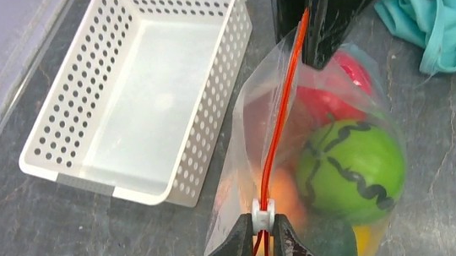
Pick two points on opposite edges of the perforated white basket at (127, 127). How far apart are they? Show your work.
Physical span ≈ 21.4 cm
Edges: (68, 53), (227, 104)
Span in pixels = sqrt((227 - 68)^2 + (104 - 53)^2) = 167 px
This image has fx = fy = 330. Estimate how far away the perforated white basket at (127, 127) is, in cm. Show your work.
Depth = focal length * physical span / span in pixels = 330 * 21.4 / 167 = 42.3 cm
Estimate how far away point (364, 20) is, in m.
0.428
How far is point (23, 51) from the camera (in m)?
0.550
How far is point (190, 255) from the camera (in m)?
0.391
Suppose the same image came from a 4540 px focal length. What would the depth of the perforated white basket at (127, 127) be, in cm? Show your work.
Depth = focal length * physical span / span in pixels = 4540 * 21.4 / 167 = 581.8 cm
